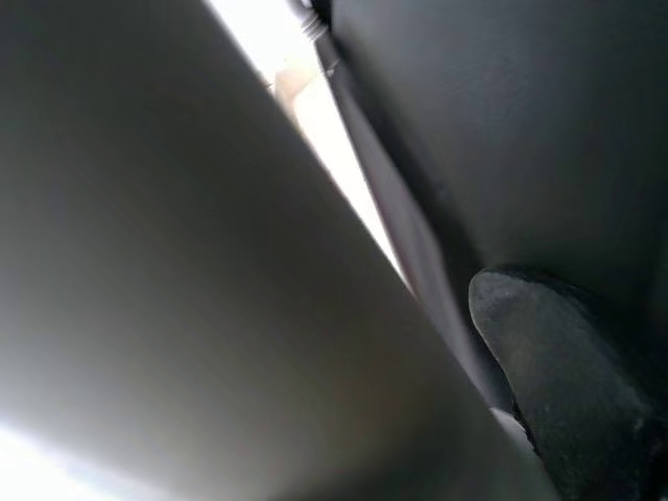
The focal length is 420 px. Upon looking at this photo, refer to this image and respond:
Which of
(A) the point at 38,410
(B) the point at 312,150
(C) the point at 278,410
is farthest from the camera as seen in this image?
(C) the point at 278,410

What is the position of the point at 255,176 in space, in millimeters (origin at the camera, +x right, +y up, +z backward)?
(-15, 13, -83)

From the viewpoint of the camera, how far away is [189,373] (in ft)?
0.287

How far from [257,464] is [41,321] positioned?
0.162 feet

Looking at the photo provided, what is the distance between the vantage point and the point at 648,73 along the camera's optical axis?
0.216ft

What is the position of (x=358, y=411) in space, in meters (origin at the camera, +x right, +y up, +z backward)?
(0.005, -0.030, -0.077)

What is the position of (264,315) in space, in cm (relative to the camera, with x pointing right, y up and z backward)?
(-1.5, -1.5, -9.1)

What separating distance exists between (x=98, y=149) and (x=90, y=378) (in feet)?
0.147

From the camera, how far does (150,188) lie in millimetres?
83

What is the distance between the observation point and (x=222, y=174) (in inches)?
3.10

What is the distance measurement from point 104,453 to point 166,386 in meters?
0.040

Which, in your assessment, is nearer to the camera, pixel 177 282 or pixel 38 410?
pixel 38 410

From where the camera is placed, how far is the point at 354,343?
94 mm

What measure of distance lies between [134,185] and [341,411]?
5.9cm

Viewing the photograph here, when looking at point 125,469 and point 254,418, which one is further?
point 254,418

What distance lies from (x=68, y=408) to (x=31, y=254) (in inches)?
1.18

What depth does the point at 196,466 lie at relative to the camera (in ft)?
0.265

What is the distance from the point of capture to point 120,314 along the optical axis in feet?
0.275

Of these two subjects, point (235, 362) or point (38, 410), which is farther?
point (235, 362)

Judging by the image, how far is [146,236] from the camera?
0.275ft

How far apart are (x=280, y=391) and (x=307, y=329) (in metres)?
0.015

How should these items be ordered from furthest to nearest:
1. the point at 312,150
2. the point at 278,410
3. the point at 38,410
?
the point at 278,410, the point at 312,150, the point at 38,410

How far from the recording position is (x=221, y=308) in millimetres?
89
